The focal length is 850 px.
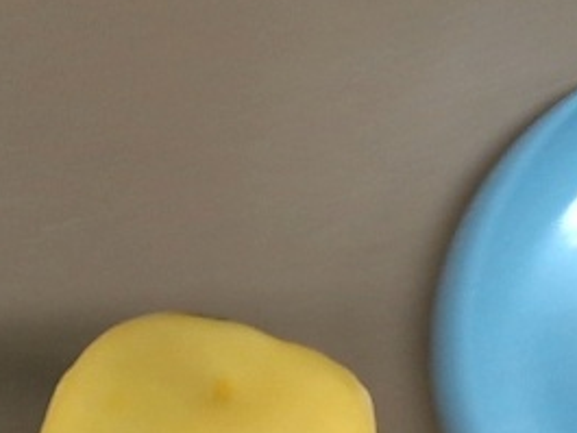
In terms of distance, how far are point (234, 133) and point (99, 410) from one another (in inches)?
7.54

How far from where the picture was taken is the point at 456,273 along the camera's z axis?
27.7 cm

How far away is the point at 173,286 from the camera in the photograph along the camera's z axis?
0.30 meters

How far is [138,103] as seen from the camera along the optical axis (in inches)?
11.97

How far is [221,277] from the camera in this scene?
30.1cm

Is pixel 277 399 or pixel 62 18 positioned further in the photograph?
pixel 62 18

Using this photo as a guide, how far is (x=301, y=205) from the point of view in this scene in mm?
300

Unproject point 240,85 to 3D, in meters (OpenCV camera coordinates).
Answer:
(-0.017, -0.045, 0.302)

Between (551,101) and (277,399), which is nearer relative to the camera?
(277,399)

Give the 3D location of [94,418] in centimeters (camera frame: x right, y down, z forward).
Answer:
(-2.8, 2.9, 11.9)

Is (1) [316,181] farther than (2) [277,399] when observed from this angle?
Yes

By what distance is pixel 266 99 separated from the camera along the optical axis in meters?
0.30

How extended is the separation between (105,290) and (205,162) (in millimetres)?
59

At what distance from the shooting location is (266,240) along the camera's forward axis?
0.986 ft

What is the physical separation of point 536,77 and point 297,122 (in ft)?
0.28

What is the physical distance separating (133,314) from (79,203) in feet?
0.15

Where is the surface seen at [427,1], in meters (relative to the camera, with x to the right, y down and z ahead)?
(0.048, -0.074, 0.300)

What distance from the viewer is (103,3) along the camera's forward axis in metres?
0.30

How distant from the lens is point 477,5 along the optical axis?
29.9 cm

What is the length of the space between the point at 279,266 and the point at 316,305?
19 millimetres

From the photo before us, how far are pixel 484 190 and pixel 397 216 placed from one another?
3.4 centimetres
